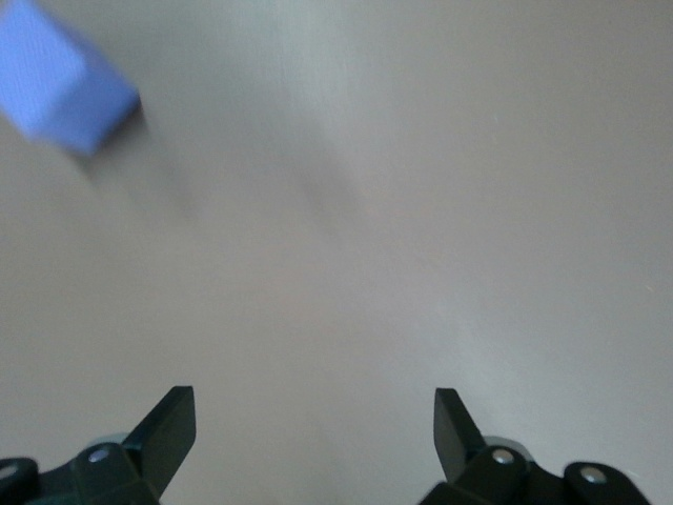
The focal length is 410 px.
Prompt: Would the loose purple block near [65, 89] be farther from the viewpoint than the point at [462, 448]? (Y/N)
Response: Y

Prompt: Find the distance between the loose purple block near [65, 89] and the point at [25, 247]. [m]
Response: 0.142

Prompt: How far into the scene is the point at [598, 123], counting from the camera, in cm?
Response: 29.8

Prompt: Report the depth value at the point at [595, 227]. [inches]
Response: 12.0

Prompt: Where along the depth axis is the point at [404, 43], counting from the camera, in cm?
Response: 29.7

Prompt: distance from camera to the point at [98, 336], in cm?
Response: 32.7

